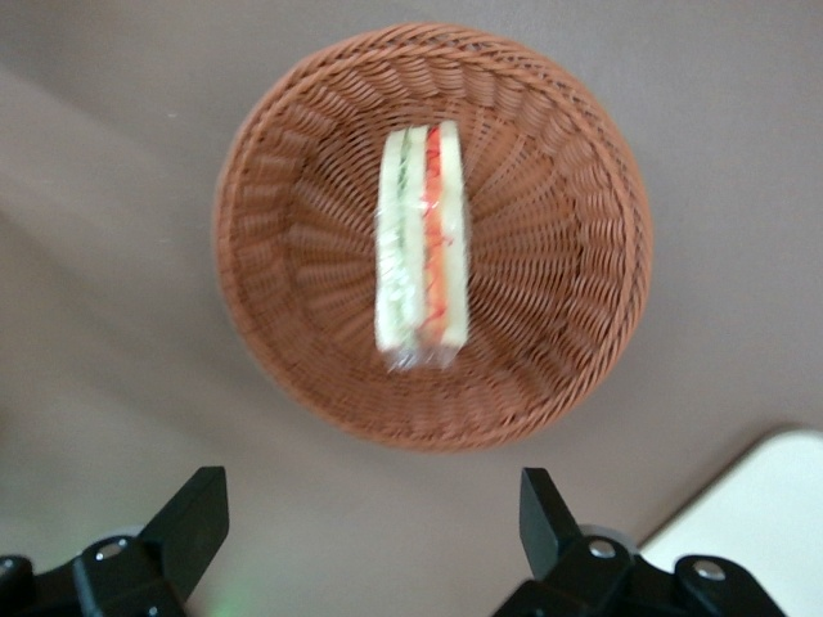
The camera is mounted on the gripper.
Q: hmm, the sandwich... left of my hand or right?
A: Right
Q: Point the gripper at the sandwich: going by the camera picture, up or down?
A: Up
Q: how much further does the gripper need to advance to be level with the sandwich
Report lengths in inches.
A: Roughly 5.1 inches
